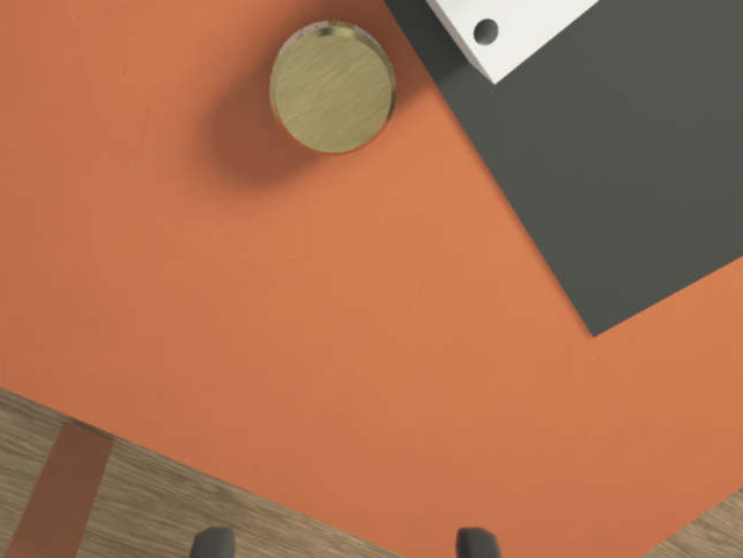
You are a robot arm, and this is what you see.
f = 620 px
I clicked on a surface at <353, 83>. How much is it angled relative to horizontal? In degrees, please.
0°.
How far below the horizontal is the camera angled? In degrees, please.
58°.
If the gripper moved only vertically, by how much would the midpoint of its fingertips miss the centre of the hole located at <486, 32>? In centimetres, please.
11 cm.
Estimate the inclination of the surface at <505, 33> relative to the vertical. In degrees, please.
90°.
